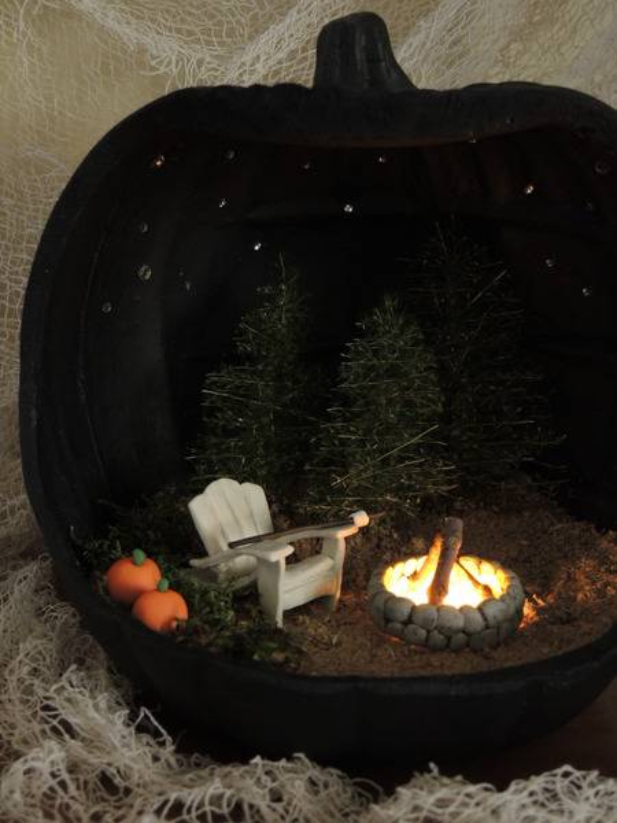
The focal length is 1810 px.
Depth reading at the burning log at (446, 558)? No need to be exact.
The camera is 715 mm from the burning log at (446, 558).
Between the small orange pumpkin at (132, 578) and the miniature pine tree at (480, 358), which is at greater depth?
The miniature pine tree is farther.
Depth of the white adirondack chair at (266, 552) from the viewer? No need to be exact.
It's roughly 704 mm from the lens.
